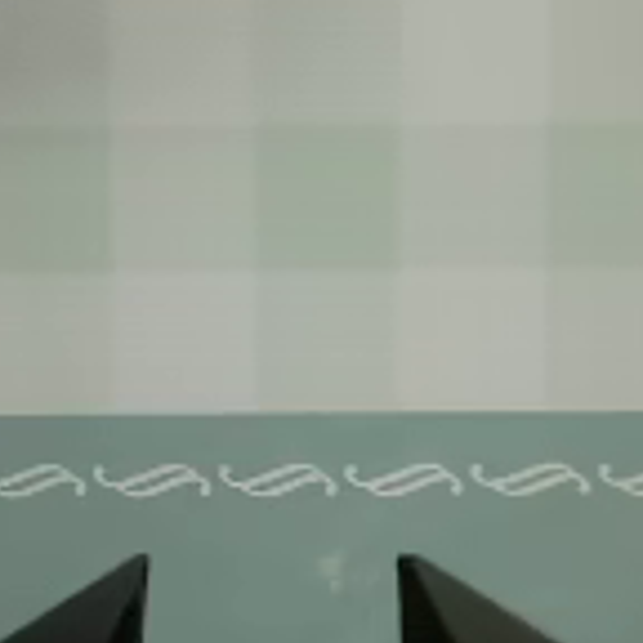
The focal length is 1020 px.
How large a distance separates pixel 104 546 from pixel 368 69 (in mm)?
159

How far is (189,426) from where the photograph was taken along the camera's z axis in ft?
0.976

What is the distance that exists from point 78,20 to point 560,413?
0.588 ft

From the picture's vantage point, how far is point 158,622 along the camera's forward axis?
11.68 inches

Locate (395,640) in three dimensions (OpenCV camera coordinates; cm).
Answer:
(2.2, 9.5, 30.0)

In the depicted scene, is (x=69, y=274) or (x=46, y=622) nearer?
(x=46, y=622)

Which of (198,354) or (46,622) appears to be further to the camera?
(198,354)

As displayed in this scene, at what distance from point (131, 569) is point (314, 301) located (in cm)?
13.1

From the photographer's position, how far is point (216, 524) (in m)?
0.298

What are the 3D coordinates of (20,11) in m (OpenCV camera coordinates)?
(-0.086, -0.089, 0.294)

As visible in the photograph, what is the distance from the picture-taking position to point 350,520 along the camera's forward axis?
0.982 feet

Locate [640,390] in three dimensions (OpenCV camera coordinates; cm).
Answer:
(9.2, 2.0, 30.2)

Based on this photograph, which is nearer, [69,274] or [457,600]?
[457,600]

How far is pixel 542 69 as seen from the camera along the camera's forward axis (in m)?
0.300

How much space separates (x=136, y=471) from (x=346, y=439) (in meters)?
0.062

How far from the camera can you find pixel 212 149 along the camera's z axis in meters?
0.297

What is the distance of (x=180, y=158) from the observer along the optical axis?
11.68 inches

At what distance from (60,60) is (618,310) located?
0.176 m

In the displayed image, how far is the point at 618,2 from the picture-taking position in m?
0.301

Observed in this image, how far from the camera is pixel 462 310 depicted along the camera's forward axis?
0.984 feet

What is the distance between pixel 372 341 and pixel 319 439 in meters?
0.033
